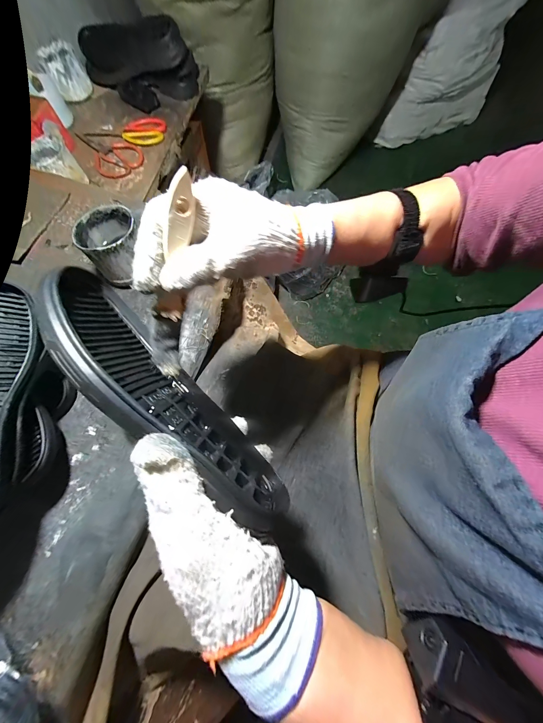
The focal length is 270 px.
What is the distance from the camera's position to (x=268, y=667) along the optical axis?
5.89 inches

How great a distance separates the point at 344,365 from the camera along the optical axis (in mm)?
447

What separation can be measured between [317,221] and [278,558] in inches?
10.72

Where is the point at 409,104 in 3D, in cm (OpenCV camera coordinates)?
(65.0, -120.7, 125.7)

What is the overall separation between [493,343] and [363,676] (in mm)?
226

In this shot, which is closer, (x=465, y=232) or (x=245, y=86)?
(x=465, y=232)

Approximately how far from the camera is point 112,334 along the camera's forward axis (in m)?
0.251

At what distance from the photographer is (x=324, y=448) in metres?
0.414

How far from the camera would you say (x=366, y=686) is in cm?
16.1

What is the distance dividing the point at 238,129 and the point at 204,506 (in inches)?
58.11

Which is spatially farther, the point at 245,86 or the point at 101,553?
the point at 245,86

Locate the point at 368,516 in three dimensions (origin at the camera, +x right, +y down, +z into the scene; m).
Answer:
(0.119, 0.192, 0.330)

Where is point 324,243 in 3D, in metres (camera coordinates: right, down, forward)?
(0.049, -0.108, 0.245)

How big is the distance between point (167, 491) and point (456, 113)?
2028mm

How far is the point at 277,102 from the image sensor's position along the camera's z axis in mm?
1269

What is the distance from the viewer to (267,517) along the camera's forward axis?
18.0 centimetres

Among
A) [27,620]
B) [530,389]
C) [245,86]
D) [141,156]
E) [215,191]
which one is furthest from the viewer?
[245,86]

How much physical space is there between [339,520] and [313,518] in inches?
1.43

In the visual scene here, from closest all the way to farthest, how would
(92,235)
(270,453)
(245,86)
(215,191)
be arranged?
(215,191) < (270,453) < (92,235) < (245,86)

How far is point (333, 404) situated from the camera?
1.374 ft

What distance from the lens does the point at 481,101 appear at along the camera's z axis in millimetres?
1375

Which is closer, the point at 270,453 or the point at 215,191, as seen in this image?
the point at 215,191

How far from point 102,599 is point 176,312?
358 mm
